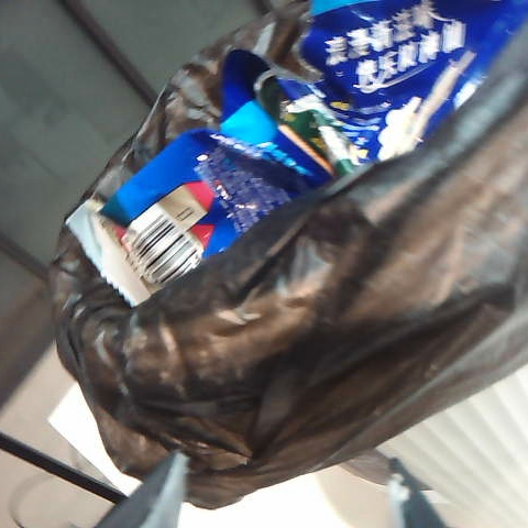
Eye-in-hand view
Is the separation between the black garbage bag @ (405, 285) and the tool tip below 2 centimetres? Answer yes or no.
no
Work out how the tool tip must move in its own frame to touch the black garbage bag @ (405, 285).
right: 2.5 centimetres / up: 2.2 centimetres / forward: 2.7 centimetres
